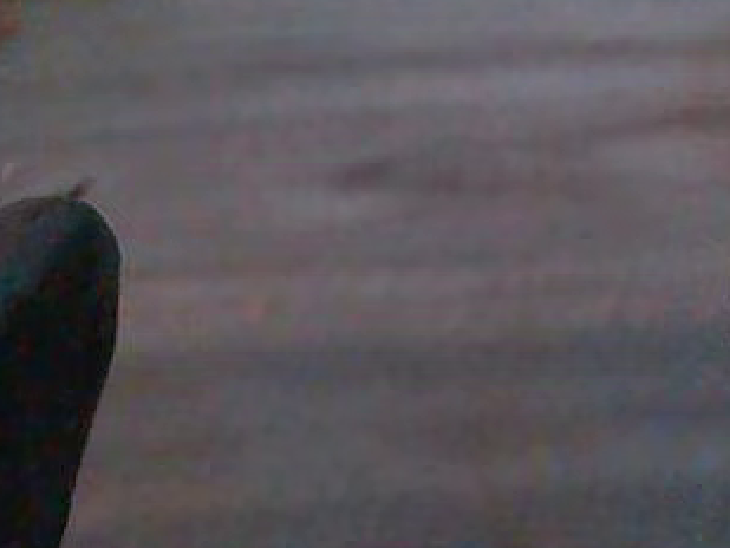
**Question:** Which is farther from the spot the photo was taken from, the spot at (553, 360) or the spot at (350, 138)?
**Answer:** spot at (350, 138)

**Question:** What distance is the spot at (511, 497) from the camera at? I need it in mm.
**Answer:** 147

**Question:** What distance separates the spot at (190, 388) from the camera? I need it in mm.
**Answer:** 166

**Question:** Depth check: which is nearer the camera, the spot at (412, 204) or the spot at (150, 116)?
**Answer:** spot at (412, 204)

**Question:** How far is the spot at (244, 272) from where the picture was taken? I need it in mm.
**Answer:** 191

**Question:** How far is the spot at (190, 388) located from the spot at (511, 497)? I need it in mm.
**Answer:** 57

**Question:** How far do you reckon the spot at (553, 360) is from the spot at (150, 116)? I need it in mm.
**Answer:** 128

